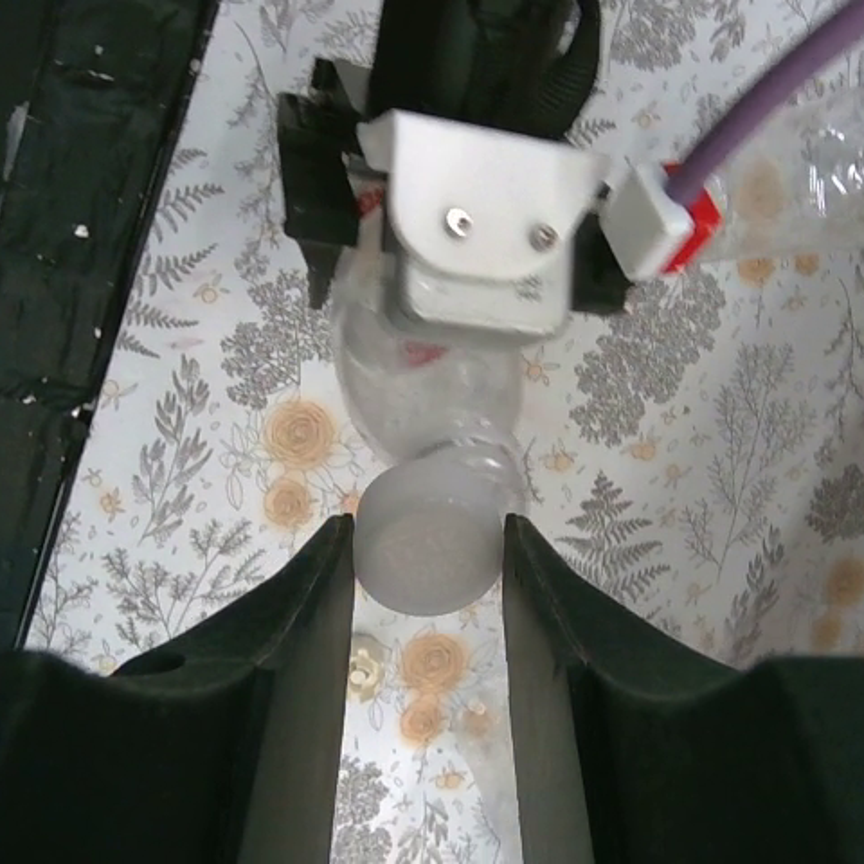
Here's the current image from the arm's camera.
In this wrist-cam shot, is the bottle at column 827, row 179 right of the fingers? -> Yes.
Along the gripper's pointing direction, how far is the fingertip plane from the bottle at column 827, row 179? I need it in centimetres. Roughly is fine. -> Around 20 centimetres forward.
